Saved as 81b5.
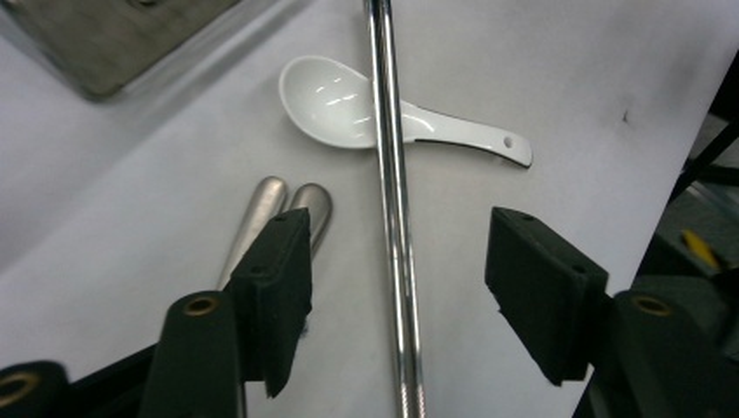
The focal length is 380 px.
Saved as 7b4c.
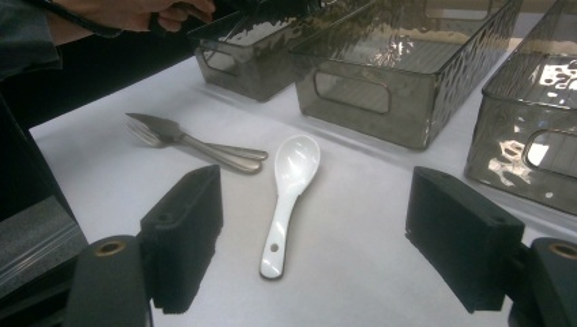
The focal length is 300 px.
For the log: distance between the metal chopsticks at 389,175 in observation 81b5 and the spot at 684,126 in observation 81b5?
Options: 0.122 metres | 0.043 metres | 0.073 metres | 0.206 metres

0.206 metres

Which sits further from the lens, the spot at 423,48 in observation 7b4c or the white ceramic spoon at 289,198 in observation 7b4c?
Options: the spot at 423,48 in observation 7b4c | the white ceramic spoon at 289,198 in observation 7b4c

the spot at 423,48 in observation 7b4c

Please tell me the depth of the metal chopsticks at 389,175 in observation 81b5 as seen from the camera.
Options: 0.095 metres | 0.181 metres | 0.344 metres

0.181 metres

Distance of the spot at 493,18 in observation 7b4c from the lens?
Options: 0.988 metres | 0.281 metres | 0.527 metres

0.281 metres

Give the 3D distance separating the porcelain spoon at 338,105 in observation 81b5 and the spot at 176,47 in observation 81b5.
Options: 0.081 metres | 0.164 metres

0.081 metres

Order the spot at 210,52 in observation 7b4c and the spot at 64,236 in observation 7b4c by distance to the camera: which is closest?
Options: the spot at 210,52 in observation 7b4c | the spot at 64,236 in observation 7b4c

the spot at 210,52 in observation 7b4c

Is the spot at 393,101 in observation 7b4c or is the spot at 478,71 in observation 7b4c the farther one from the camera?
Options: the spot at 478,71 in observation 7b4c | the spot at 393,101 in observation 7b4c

the spot at 478,71 in observation 7b4c

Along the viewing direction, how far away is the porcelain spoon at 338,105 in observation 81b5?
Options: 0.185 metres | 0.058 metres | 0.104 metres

0.185 metres

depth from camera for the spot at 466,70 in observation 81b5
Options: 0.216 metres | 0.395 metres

0.216 metres

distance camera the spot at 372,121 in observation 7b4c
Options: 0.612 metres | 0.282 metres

0.282 metres

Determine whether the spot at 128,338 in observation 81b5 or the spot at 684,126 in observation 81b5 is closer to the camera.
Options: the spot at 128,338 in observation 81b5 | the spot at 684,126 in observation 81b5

the spot at 128,338 in observation 81b5

